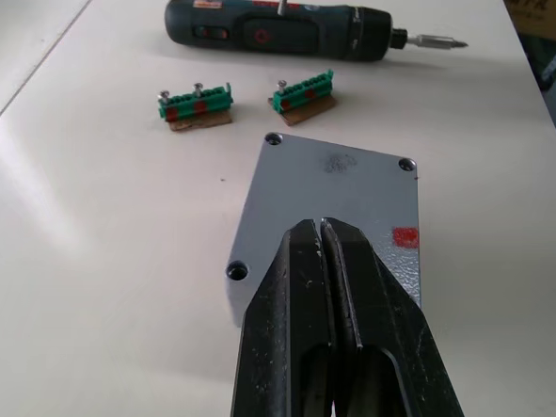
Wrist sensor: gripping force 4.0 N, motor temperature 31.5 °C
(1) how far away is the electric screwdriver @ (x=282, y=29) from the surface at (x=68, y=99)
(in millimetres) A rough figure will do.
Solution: 161 millimeters
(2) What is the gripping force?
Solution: 4.0 N
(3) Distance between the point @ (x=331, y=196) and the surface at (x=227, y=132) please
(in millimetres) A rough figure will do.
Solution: 119 millimeters
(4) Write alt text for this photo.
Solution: A black gripper points at a grey metal plate on a white table, with small green parts and a power tool beyond it.
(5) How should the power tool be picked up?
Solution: Grip it firmly around its body, keeping clear of the pointed bit and the switch.
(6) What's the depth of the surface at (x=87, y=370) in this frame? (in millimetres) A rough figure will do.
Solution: 164 millimeters
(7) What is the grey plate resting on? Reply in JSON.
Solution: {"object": "grey plate", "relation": "on", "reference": "white table"}
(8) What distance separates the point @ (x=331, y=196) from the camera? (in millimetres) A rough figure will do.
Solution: 156 millimeters
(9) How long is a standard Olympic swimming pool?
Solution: 50 metres
